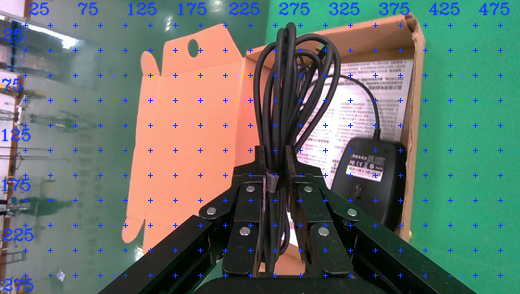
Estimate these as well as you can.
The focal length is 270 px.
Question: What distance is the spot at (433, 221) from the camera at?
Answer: About 8.6 inches.

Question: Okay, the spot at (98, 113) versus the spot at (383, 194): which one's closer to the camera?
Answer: The spot at (383, 194).

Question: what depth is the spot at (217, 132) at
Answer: About 12.7 inches.

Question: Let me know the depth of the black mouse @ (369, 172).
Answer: About 8.6 inches.

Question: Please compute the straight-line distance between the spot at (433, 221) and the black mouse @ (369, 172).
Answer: About 2.7 inches.

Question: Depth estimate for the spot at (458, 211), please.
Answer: About 8.2 inches.

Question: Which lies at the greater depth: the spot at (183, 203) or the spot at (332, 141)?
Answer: The spot at (183, 203).

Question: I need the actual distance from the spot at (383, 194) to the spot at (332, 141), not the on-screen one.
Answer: About 3.3 inches.

